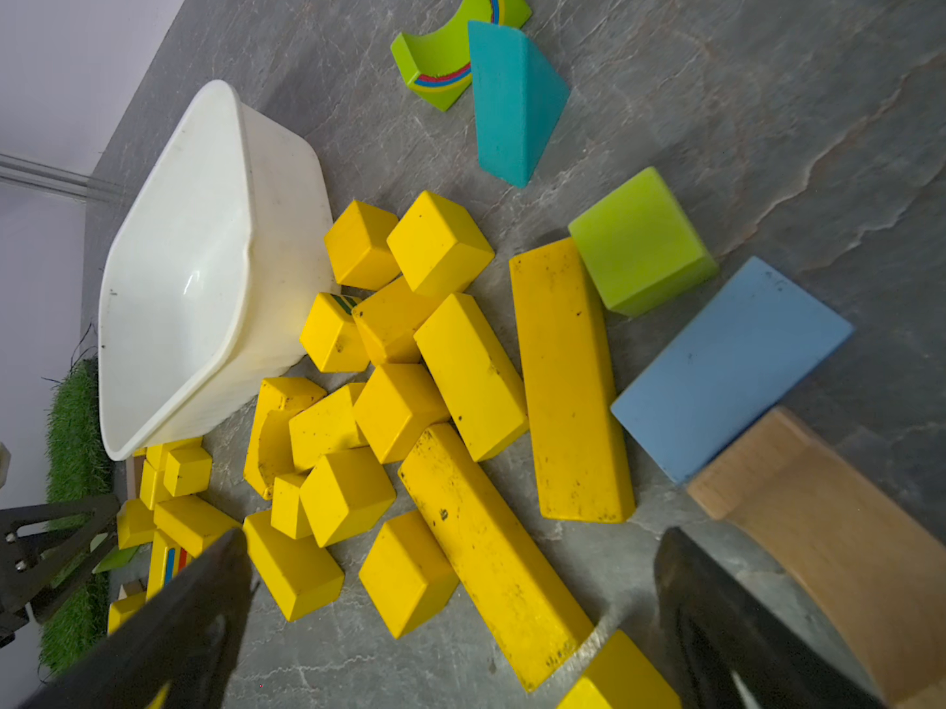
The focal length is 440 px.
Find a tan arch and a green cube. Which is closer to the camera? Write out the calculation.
Tan arch: pixel (863, 556), depth ≈ 10.6 cm
Green cube: pixel (638, 242), depth ≈ 13.0 cm
Compare the depths: 10.6 < 13.0
Closer: tan arch
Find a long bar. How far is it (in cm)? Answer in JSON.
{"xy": [489, 556], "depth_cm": 16.8}
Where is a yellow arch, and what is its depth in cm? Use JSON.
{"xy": [268, 434], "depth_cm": 25.8}
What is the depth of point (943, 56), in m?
0.11
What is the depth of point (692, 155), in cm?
15.0
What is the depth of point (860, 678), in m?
0.11
